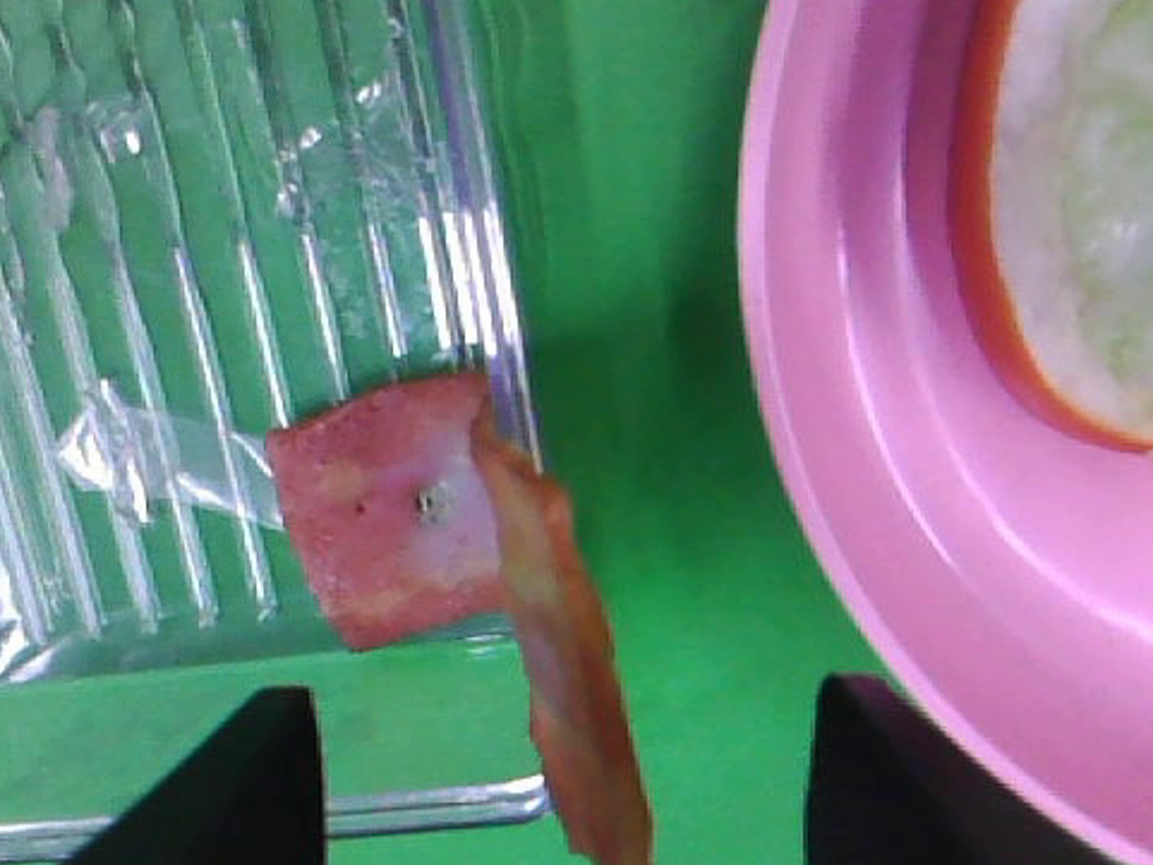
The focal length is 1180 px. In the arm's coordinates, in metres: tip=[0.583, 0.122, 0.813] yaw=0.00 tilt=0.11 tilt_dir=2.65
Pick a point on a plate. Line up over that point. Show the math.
Plate: pixel (1120, 650)
Spot straight below the gripper: (559, 762)
Gap right in the picture ≈ 0.081 m
Gap up in the picture ≈ -0.015 m (as if seen from straight overhead; perspective puts the point's pixel above the landing spot)
Picture right, in the arm's axes = (cos(yaw), sin(yaw)) = (cos(0.00), sin(0.00)) = (1.000, 0.000)
Picture up, in the arm's axes = (-sin(yaw), cos(yaw)) = (0.000, 1.000)
Move = gap right × picture right + gap up × picture up = 0.081 × (1.000, 0.000) + (-0.015) × (0.000, 1.000) = (0.081, -0.015) m
New position = tip + move = (0.583, 0.122) + (0.081, -0.015) = (0.664, 0.107) m
Distance to move = √(0.081² + (-0.015)²) = 0.082 m
Lined up to begin with (within 0.02 m)? 0.082 ≥ 0.02, so no
